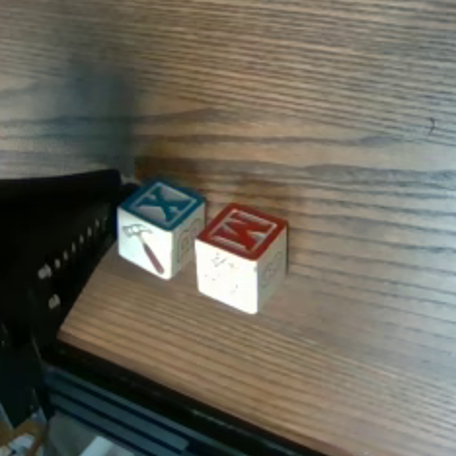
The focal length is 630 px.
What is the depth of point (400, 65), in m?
0.214
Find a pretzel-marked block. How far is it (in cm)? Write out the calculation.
Pixel: (162, 215)
Endpoints: (143, 267), (172, 184)
Span in the image = sqrt((172 - 143)^2 + (267 - 184)^2) = 88 px
Physical span: about 4.1 cm
Depth = focal length * physical span / span in the image = 630 * 4.1 / 88 = 29.4 cm
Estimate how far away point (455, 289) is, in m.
0.247
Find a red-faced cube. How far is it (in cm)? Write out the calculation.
Pixel: (244, 240)
Endpoints: (223, 300), (260, 210)
Span in the image = sqrt((260 - 223)^2 + (300 - 210)^2) = 97 px
Physical span: about 4.2 cm
Depth = focal length * physical span / span in the image = 630 * 4.2 / 97 = 27.3 cm
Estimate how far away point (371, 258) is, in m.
0.262
